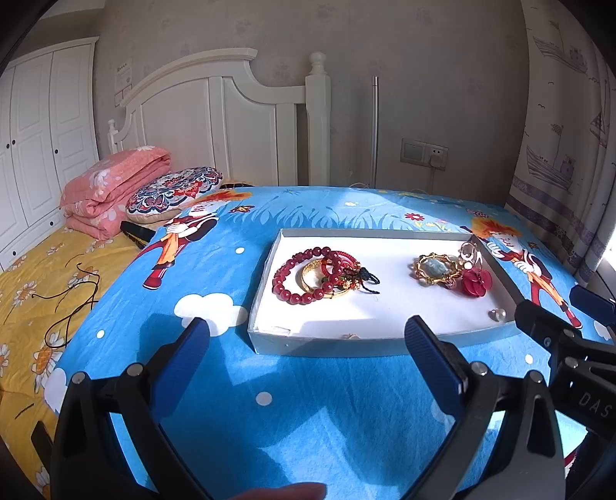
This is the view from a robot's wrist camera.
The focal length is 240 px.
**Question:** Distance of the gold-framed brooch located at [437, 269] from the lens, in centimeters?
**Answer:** 26.5 centimeters.

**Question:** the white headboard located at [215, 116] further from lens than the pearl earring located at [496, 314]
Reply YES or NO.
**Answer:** YES.

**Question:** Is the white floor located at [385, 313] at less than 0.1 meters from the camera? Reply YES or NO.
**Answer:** NO.

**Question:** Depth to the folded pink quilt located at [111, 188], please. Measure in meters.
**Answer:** 0.724 meters.

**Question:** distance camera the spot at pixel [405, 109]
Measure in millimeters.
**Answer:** 674 millimeters.

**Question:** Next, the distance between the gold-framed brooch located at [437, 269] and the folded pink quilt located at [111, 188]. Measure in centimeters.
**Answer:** 113.1 centimeters.

